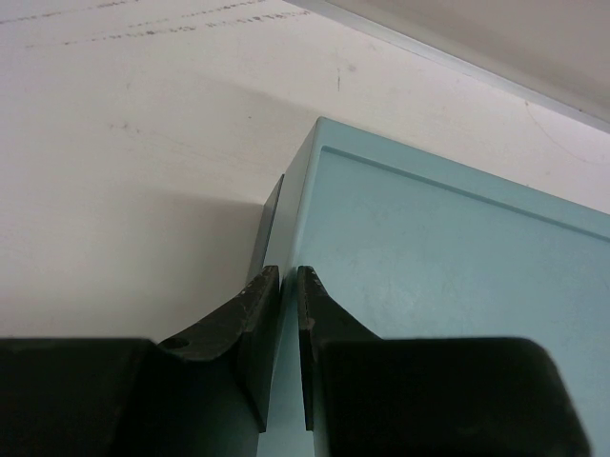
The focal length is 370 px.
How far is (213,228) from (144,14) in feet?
0.666

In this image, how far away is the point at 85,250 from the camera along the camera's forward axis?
28.3 cm

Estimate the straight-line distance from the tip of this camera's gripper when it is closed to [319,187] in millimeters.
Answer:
43

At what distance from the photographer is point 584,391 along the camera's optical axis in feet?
0.629

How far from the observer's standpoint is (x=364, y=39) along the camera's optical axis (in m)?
0.383

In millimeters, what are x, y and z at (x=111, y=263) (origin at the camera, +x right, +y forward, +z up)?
(-151, 286, -23)

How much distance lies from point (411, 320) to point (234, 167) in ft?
0.698

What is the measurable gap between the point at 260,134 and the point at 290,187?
15.9 cm

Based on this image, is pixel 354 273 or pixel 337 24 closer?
pixel 354 273

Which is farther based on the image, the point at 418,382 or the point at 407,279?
the point at 407,279

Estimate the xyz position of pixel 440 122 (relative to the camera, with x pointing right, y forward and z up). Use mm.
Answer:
(139, 389, 117)

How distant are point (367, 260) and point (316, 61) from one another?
0.267 meters

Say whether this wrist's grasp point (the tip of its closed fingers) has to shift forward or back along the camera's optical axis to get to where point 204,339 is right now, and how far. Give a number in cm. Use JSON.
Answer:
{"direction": "back", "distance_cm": 7.3}

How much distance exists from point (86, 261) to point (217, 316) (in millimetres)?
239

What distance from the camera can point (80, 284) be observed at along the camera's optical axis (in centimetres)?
27.8

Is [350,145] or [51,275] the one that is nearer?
[350,145]

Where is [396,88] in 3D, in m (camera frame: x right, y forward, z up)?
(0.092, 0.382, 0.150)

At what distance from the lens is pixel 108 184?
0.295 meters

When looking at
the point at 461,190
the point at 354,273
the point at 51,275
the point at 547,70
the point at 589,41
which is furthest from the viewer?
the point at 547,70

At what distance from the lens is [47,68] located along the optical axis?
0.300 meters

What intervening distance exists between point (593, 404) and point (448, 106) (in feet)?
0.997

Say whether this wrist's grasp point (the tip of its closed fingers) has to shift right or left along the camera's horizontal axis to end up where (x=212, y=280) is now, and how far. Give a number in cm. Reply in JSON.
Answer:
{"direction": "left", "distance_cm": 7.2}

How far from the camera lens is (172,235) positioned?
0.301 metres

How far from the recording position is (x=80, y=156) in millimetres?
294

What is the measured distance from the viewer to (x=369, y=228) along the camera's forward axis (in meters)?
0.172

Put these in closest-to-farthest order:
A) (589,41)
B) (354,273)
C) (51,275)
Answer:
(354,273), (51,275), (589,41)

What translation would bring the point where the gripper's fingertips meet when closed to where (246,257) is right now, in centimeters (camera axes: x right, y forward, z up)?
(-4.5, 16.3, -0.4)
